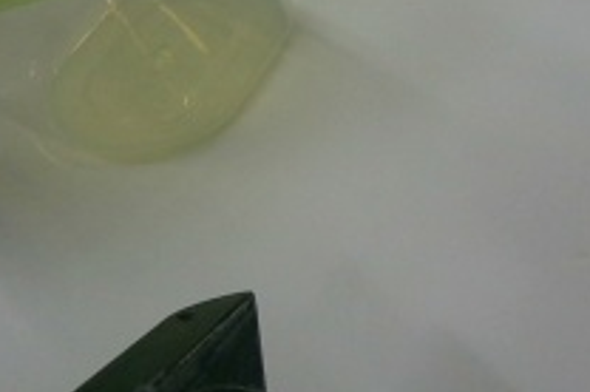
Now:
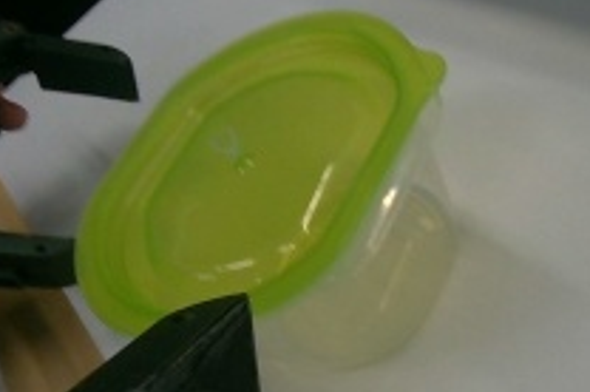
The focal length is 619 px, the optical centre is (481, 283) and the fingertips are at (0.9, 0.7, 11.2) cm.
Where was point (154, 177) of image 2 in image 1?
out of view
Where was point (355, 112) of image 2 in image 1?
out of view
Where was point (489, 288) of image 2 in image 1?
[322, 87]
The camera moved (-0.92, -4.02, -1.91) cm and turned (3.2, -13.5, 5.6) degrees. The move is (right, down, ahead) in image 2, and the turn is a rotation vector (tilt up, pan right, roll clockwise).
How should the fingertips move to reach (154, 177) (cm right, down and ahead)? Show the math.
Match in image 1: out of view, so can't triangulate
Estimated depth ~ 17.8 cm
Right of the camera = (x - centre x) * depth / focal length = (154 - 481) * 17.8 / 619 = -9.4 cm
Down from the camera = (y - centre y) * depth / focal length = (177 - 283) * 17.8 / 619 = -3.0 cm
From the fingertips = (right, down, depth) - fingertips = (-9.4, -3.0, 17.8) - (0.9, 0.7, 11.2) = (-10.3, -3.7, 6.6) cm
Between the fingers? no
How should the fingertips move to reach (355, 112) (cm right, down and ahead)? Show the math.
Match in image 1: out of view, so can't triangulate
Estimated depth ~ 16.9 cm
Right of the camera = (x - centre x) * depth / focal length = (355 - 481) * 16.9 / 619 = -3.4 cm
Down from the camera = (y - centre y) * depth / focal length = (112 - 283) * 16.9 / 619 = -4.7 cm
From the fingertips = (right, down, depth) - fingertips = (-3.4, -4.7, 16.9) - (0.9, 0.7, 11.2) = (-4.3, -5.4, 5.7) cm
Between the fingers? no
